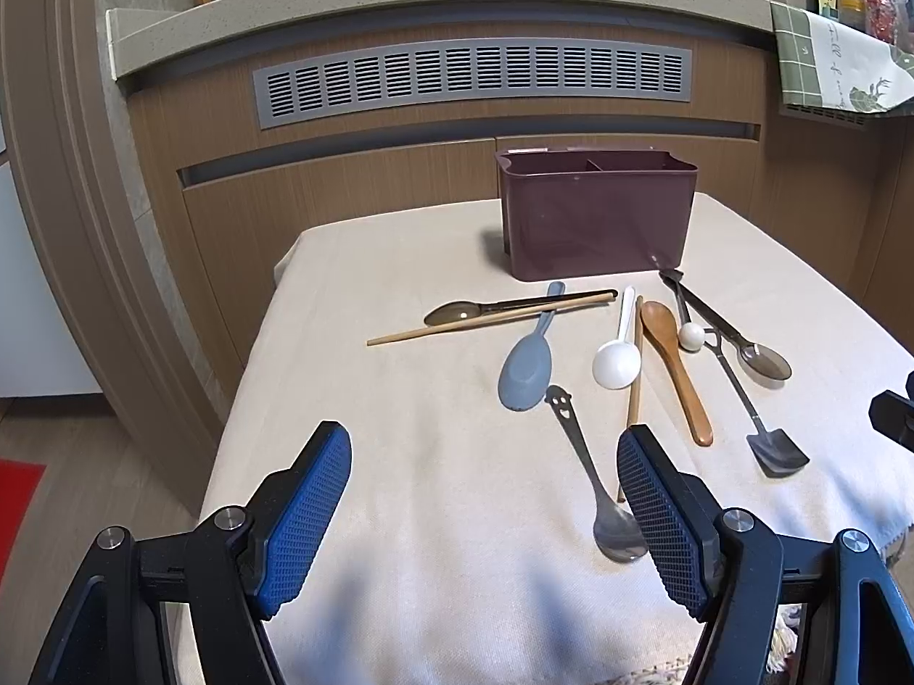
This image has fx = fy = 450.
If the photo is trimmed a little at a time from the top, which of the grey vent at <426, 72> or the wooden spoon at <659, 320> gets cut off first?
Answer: the grey vent
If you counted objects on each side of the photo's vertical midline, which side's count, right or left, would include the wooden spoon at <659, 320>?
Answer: right
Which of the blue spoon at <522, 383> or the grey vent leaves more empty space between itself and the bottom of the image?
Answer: the grey vent
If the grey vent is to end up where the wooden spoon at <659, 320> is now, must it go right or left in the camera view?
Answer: right
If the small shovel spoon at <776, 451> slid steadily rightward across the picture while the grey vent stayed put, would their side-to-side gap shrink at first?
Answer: no
